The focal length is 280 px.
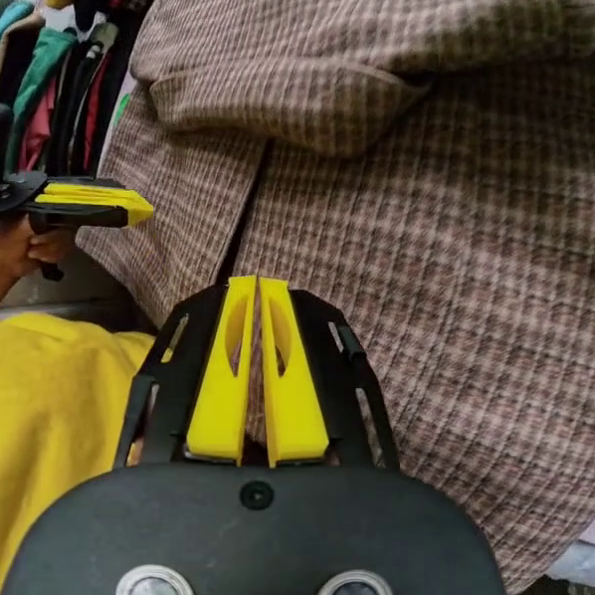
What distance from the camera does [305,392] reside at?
0.076 meters

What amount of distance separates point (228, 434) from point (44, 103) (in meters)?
0.796

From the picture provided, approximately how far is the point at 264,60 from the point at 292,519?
0.802 feet

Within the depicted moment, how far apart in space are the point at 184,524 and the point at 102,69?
2.791ft

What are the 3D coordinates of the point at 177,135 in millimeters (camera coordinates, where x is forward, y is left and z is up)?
(282, 141, 197)

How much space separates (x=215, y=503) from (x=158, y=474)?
0.042 feet

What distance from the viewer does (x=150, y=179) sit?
320mm

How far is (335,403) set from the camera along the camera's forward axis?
0.074m

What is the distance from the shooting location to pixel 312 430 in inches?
2.63

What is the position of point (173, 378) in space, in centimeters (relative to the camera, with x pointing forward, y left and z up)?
(7.1, 3.4, -2.3)

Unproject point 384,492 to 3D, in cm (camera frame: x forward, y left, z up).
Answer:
(4.9, -1.9, -3.9)

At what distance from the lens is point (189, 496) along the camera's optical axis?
0.043 meters

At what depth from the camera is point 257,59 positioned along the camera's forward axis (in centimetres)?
16.4

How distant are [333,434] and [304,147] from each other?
0.192 meters

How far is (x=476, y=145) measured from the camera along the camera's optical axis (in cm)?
12.8

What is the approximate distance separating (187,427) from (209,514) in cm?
2.6

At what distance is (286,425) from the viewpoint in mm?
67

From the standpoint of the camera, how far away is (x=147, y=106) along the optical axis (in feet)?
1.062
